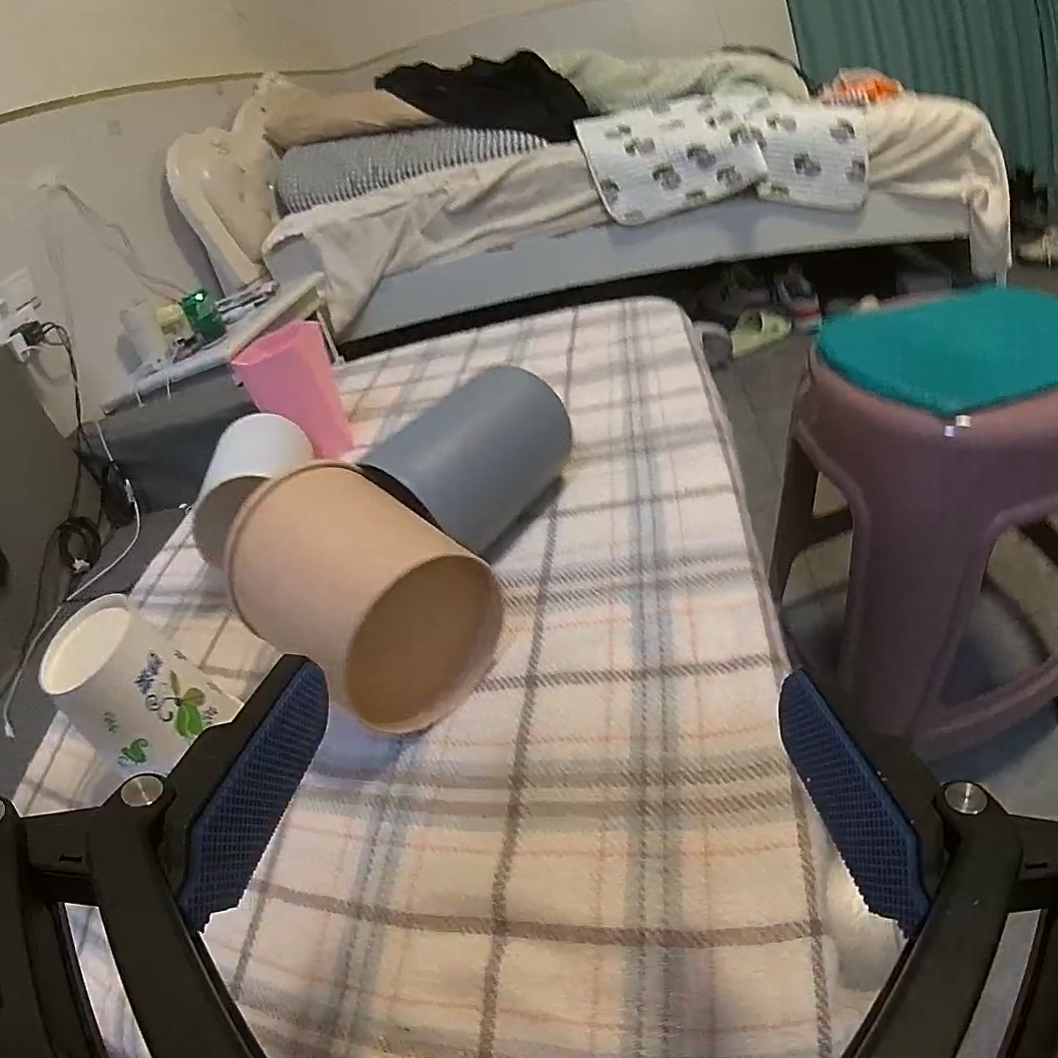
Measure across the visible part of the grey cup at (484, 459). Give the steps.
Physical size: about 7.1 cm
Edges: (432, 404), (533, 510)
Apparent size = sqrt((533 - 432)^2 + (510 - 404)^2) = 146 px
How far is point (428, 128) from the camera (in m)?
1.429
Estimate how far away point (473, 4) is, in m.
2.107
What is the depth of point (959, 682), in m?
0.648
